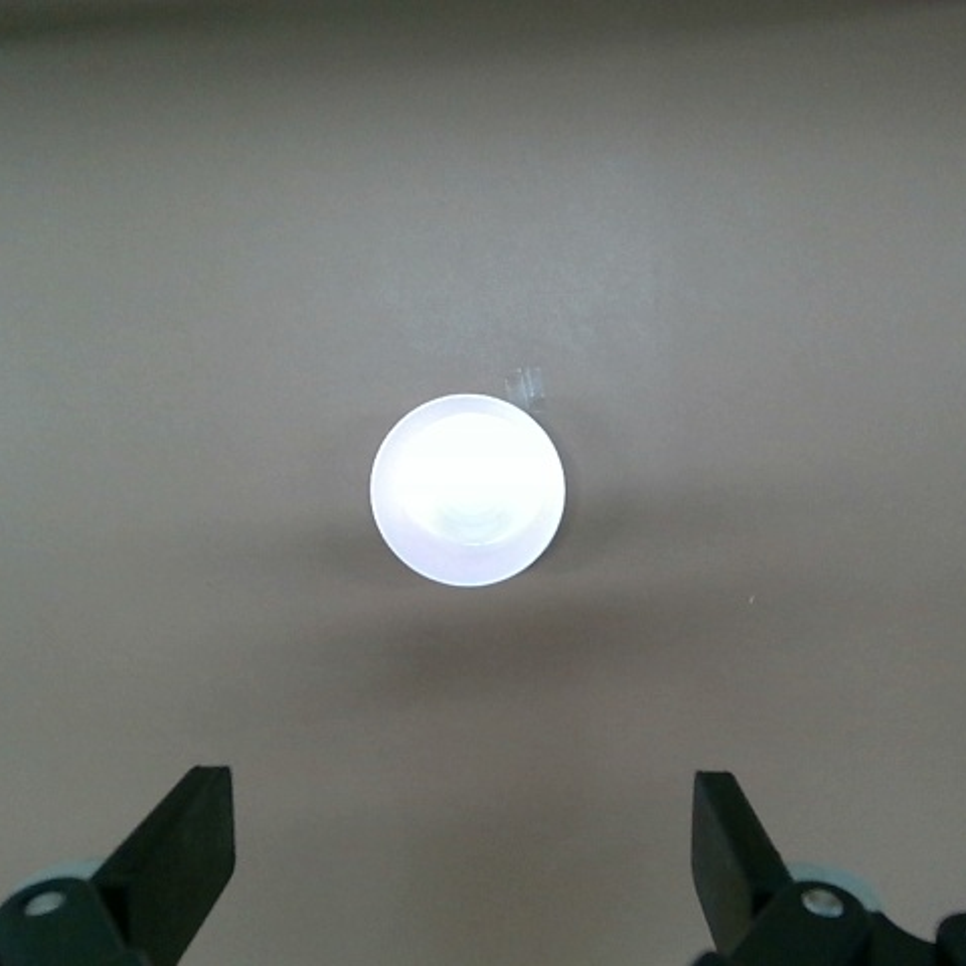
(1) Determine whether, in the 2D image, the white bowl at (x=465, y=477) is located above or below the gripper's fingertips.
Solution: Above
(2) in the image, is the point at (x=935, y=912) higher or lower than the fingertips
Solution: Lower
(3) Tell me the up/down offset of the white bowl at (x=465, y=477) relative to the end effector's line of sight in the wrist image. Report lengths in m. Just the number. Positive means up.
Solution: 0.040
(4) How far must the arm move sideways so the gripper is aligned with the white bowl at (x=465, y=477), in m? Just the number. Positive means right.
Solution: -0.023
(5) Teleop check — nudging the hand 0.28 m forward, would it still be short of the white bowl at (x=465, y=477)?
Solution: Yes
